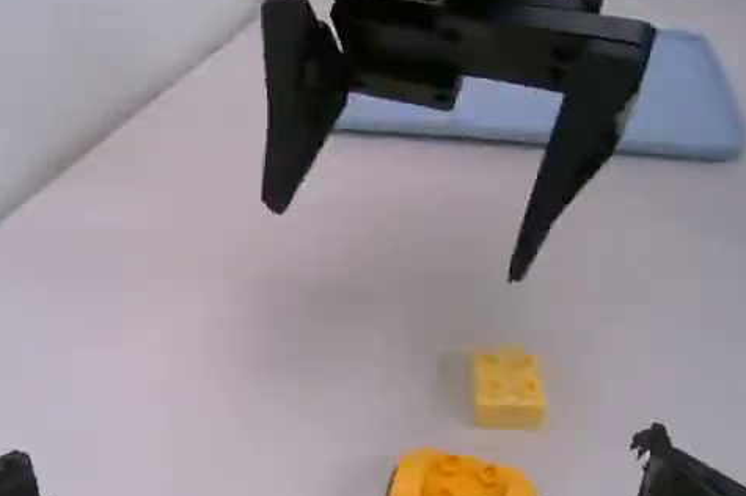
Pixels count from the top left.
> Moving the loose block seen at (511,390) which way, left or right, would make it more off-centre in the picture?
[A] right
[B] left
[A]
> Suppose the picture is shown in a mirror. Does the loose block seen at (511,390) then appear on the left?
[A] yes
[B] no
[A]
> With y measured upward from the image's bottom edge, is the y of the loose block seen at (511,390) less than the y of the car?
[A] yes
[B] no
[B]
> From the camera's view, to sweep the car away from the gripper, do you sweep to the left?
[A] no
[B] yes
[A]
